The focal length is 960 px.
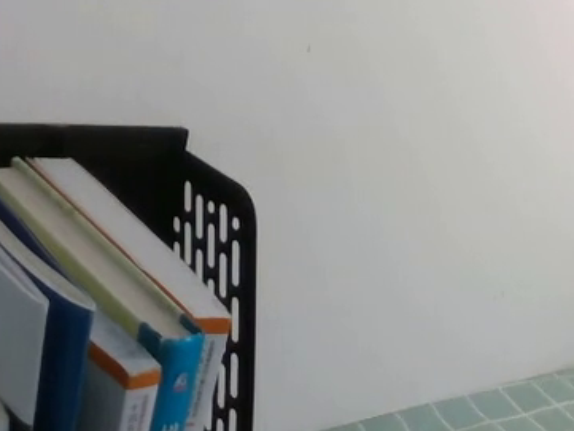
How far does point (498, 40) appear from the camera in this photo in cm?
78.1

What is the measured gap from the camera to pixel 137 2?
0.593 m

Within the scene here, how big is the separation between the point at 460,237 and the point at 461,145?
9.2cm

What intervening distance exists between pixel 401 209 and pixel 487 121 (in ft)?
0.351

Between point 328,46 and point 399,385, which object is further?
point 399,385

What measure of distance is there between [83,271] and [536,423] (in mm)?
671

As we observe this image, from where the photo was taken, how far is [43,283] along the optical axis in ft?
1.111

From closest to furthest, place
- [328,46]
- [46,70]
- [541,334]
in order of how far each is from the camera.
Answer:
[46,70]
[328,46]
[541,334]

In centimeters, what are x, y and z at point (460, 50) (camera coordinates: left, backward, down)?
(-13.7, -76.0, -13.1)

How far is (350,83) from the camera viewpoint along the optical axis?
0.710 m

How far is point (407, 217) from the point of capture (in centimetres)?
80.2

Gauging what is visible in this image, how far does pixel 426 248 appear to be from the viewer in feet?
2.734

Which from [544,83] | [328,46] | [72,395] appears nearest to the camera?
[72,395]

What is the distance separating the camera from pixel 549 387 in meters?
1.028

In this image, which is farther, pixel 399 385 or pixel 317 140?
pixel 399 385

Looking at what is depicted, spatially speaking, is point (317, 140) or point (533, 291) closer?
point (317, 140)

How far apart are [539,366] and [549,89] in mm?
331

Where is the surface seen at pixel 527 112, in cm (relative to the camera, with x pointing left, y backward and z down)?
(-20.9, -83.7, -9.0)

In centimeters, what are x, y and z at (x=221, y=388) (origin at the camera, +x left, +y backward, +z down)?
(4.0, -59.8, 10.7)

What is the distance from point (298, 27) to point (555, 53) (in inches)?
10.90

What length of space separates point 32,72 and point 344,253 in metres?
0.303

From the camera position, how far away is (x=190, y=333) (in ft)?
1.205

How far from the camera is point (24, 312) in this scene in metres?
0.333
